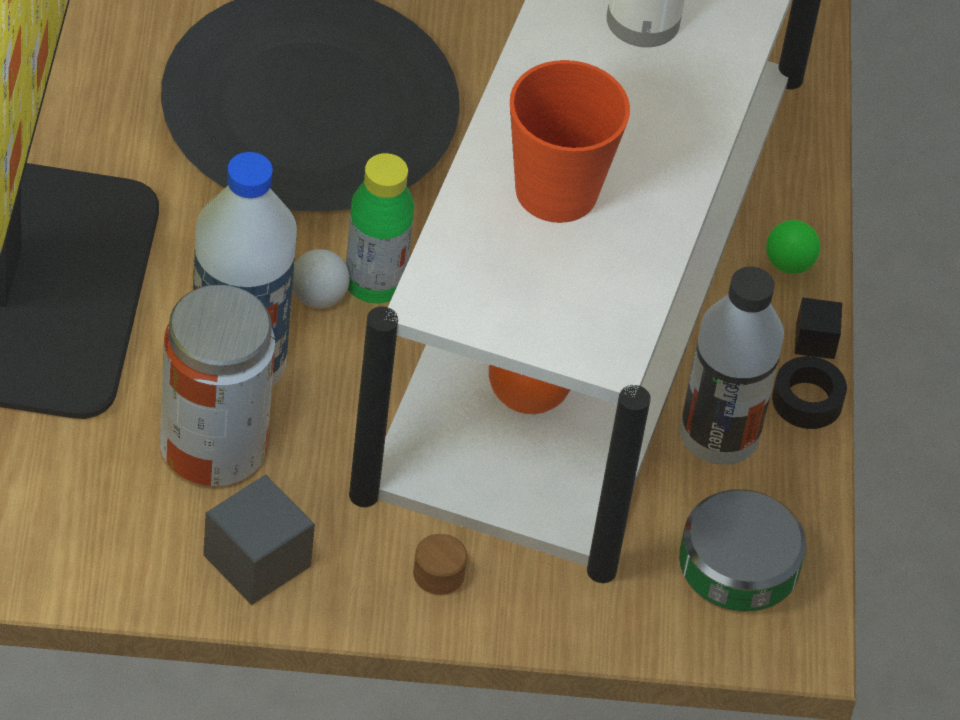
Give me the range from the camera to the bottle at pixel x=380, y=230. A rough figure will do.
Answer: It's 2.9 m away.
What's the as-the-crow-flies distance from pixel x=194, y=80 to the can at pixel x=742, y=550? A rough figure will do.
Answer: Best guess: 0.6 m.
Quick one: depth of the cup at pixel x=565, y=137? A rough figure will do.
Answer: 2.8 m.
